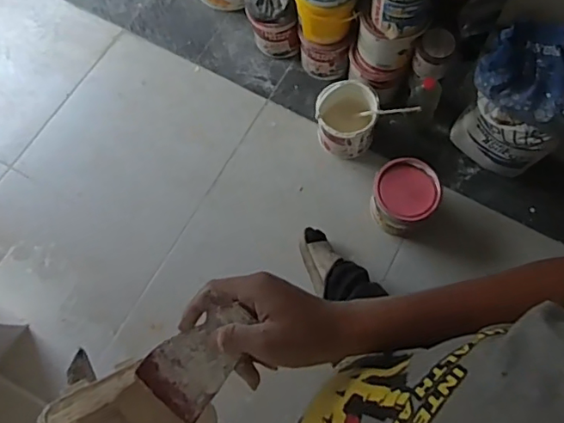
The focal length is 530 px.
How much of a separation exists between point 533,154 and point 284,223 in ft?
2.426

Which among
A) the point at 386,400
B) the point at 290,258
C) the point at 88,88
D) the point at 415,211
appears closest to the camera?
the point at 386,400

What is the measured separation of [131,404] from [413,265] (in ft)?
3.670

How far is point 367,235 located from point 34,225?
0.998 meters

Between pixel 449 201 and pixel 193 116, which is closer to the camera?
pixel 449 201

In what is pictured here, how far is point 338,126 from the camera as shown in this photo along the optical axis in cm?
159.5

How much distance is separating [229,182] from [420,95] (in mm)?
643

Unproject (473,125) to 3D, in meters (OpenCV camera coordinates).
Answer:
(0.569, -0.253, 1.528)

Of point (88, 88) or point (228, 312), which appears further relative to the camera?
point (88, 88)

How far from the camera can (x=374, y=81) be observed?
1.540 metres

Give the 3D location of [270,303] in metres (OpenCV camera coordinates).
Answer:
(-0.008, 0.074, 0.467)

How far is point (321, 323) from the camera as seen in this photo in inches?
17.93

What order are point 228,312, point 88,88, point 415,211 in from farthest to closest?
point 88,88 > point 415,211 > point 228,312

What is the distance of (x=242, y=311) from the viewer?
1.560 feet

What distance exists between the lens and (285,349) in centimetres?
44.9

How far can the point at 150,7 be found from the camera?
6.198 feet

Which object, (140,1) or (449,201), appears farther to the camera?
(140,1)

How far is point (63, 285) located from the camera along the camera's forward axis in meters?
1.654

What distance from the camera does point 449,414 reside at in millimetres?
297

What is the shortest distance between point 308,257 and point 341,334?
105.2 centimetres

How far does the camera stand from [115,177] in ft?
5.607

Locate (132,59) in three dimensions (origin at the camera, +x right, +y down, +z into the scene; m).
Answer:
(-0.509, -0.525, 1.822)

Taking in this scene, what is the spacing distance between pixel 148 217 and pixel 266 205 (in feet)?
1.182
